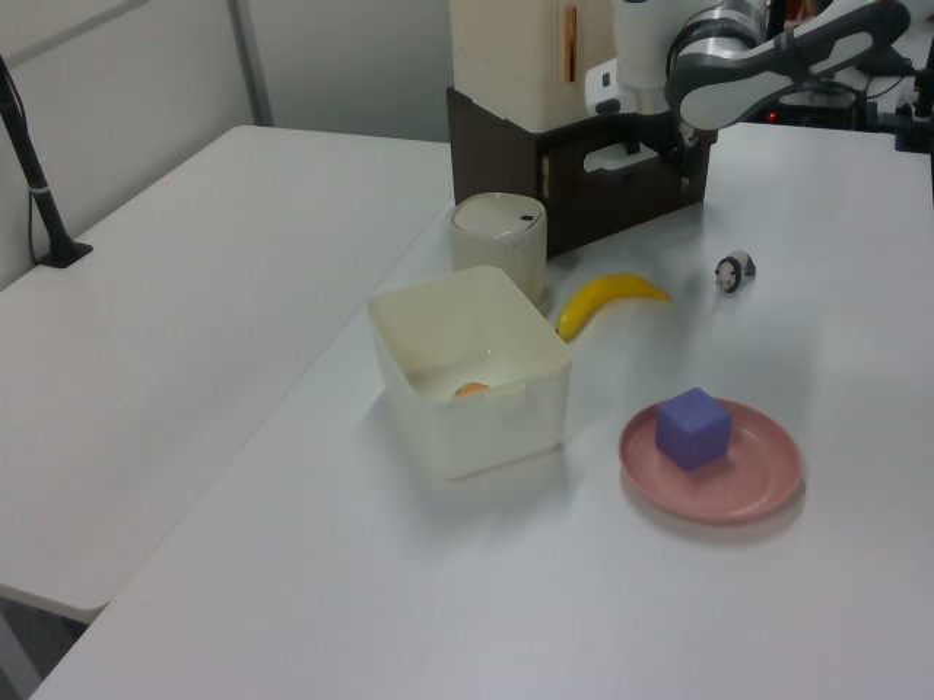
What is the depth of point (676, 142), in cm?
120.7
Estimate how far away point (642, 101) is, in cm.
112.9
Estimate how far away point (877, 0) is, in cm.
87.7
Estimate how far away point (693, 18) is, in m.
1.028
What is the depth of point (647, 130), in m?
1.185
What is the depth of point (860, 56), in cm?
92.4
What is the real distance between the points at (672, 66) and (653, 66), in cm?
2.8
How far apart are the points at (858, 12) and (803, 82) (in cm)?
9.1
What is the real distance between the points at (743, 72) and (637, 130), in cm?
24.8
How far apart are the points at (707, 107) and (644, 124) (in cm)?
18.9
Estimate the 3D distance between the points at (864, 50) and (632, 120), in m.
0.332
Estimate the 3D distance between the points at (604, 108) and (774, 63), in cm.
25.7
